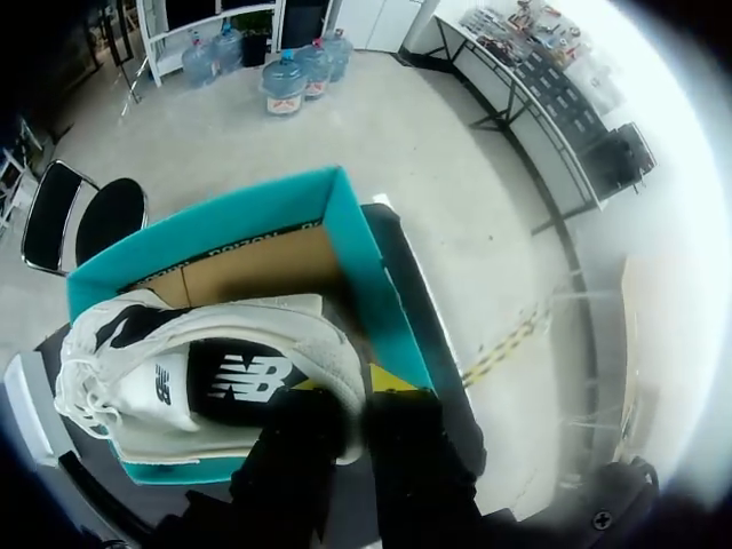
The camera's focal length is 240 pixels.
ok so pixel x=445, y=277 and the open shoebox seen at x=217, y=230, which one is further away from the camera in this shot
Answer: Pixel x=445, y=277
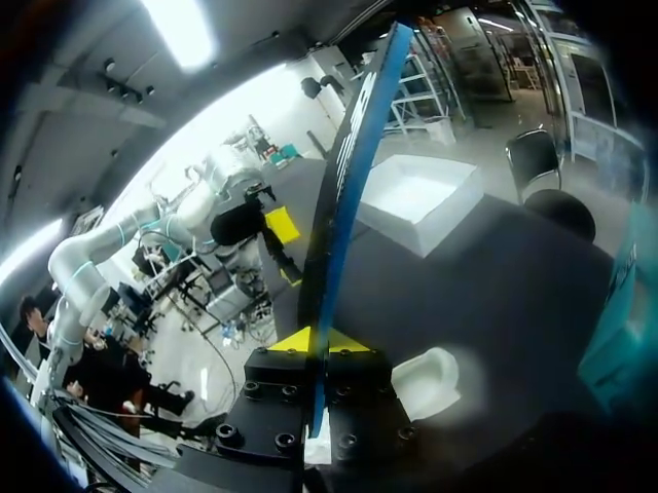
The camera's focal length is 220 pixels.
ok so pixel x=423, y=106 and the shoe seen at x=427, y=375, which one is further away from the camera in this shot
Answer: Pixel x=423, y=106
